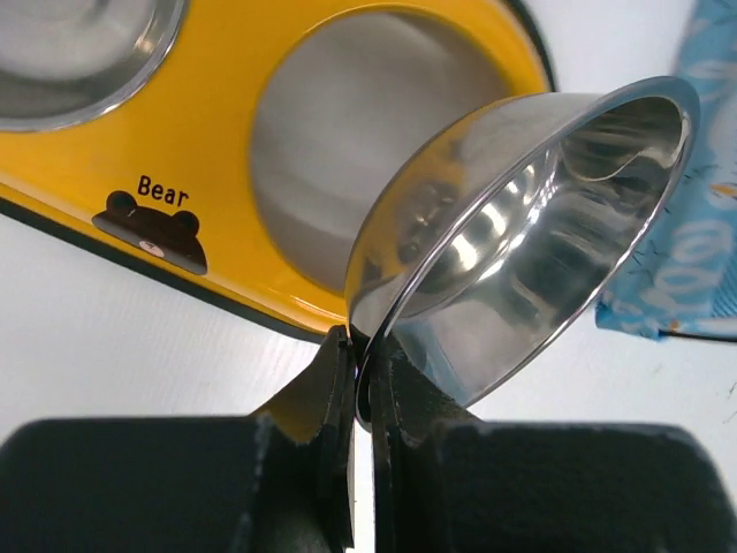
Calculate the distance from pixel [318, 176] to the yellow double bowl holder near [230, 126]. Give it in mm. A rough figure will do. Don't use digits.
sixty-three millimetres
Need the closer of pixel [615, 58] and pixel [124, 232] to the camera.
pixel [124, 232]
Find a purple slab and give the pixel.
not in frame
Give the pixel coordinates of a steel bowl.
[530, 242]
